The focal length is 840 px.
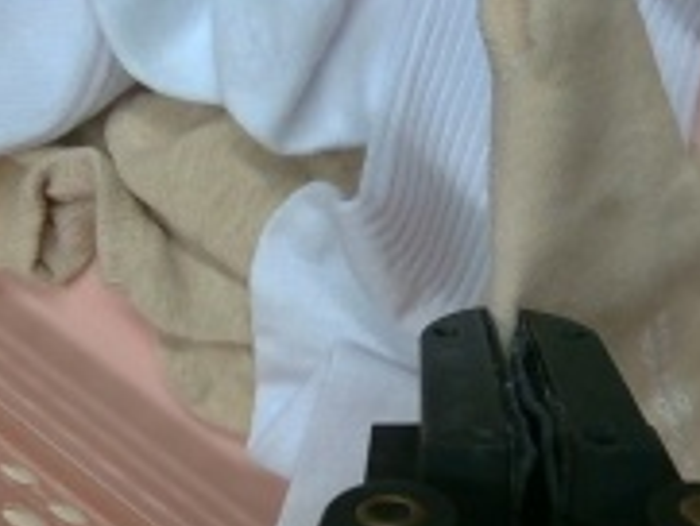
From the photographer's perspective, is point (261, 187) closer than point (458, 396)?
No

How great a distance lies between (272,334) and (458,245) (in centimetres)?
4.5

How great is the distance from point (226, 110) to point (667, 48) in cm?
10.2

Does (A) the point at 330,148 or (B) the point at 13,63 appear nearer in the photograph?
(A) the point at 330,148

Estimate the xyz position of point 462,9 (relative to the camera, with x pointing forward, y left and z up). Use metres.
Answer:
(0.190, -0.025, 0.056)

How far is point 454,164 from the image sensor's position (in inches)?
7.21

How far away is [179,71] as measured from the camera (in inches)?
7.56

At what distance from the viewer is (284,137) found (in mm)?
183

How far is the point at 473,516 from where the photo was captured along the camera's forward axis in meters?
0.078

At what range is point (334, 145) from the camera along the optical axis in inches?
7.28

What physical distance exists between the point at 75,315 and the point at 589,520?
0.171 metres

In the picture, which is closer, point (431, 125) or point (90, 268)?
point (431, 125)

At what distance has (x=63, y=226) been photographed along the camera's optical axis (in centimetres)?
21.5

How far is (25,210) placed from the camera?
0.697ft

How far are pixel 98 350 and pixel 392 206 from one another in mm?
93

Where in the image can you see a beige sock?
(597, 195)

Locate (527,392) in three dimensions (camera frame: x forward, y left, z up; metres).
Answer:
(0.096, -0.021, -0.015)

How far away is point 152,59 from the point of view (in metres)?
0.192
